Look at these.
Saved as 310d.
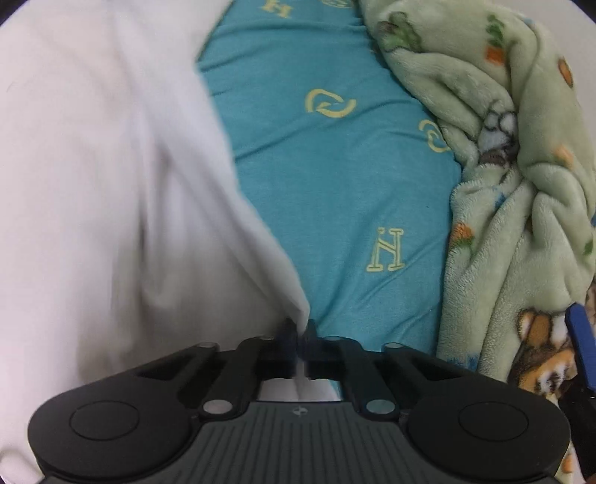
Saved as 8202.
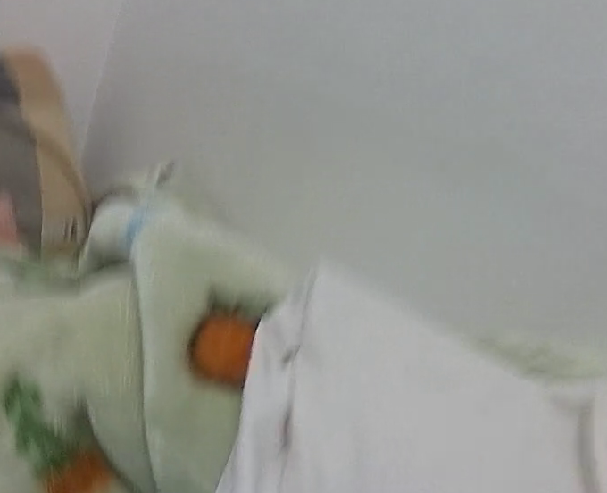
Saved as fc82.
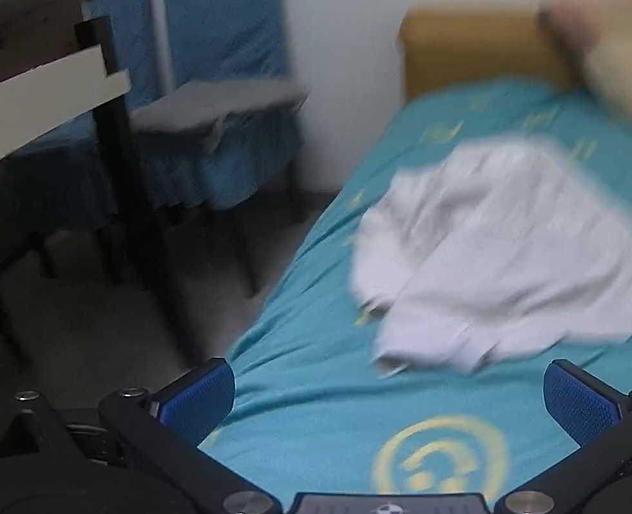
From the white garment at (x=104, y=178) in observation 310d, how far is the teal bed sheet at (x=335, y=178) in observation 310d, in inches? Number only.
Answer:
7.1
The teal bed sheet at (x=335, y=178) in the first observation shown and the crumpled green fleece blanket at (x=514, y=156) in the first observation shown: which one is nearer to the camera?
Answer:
teal bed sheet
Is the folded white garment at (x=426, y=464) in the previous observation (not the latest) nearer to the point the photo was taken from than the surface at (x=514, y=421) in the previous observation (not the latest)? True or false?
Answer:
true
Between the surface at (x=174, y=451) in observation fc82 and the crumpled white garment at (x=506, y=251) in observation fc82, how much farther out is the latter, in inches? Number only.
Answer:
11.3
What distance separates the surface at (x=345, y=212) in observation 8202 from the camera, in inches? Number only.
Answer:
27.3
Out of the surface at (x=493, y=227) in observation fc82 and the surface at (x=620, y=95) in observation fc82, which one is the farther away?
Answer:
surface at (x=620, y=95) in observation fc82
